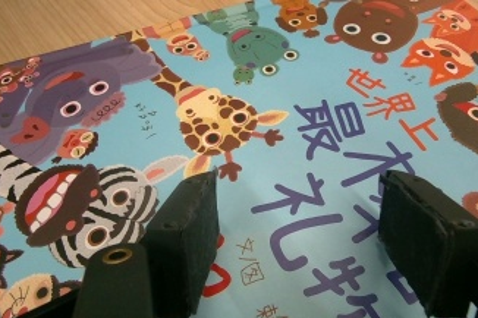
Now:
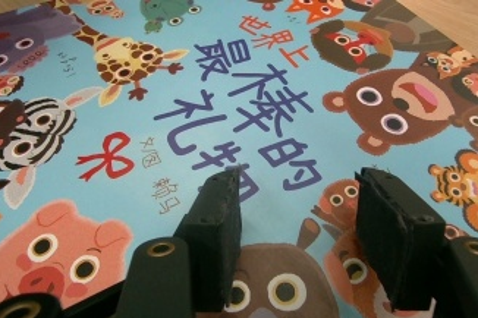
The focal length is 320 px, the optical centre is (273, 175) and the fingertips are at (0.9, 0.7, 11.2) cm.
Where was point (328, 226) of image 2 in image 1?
out of view
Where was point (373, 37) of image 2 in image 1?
out of view
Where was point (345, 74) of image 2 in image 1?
out of view
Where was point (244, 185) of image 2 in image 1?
out of view
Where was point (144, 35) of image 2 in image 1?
[233, 87]
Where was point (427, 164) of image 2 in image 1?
out of view
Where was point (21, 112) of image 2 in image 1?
[95, 183]
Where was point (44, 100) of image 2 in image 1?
[121, 169]
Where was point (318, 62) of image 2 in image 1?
[451, 144]
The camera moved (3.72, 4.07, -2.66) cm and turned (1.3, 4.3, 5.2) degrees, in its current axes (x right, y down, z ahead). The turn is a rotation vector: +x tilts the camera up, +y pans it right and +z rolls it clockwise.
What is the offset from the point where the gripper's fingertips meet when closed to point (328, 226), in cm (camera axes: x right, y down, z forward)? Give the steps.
Same point in image 1: out of view, so can't triangulate
Estimated depth ≈ 11.1 cm
Right of the camera = (x - centre x) × depth / focal length = (328 - 273) × 11.1 / 320 = 1.9 cm
Down from the camera = (y - centre y) × depth / focal length = (226 - 175) × 11.1 / 320 = 1.8 cm
Offset = (right, down, depth) - fingertips = (1.9, 1.8, 11.1) - (0.9, 0.7, 11.2) = (1.0, 1.1, -0.1) cm
Would the fingertips close on that exact spot? maybe
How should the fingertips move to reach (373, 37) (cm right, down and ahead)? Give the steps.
Same point in image 1: out of view, so can't triangulate
Estimated depth ≈ 16.8 cm
Right of the camera = (x - centre x) × depth / focal length = (373 - 273) × 16.8 / 320 = 5.2 cm
Down from the camera = (y - centre y) × depth / focal length = (37 - 175) × 16.8 / 320 = -7.2 cm
Offset = (right, down, depth) - fingertips = (5.2, -7.2, 16.8) - (0.9, 0.7, 11.2) = (4.3, -7.9, 5.6) cm
Would the fingertips close on that exact spot? no
